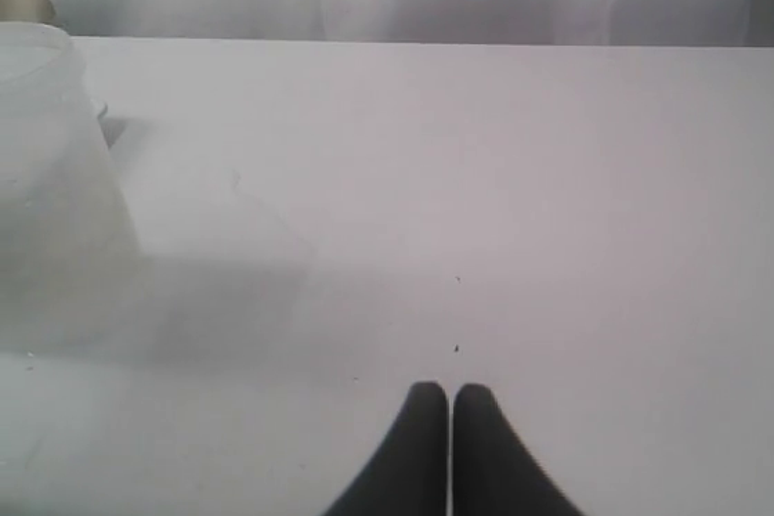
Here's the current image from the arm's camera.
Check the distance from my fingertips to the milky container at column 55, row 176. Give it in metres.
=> Distance is 0.258 metres.
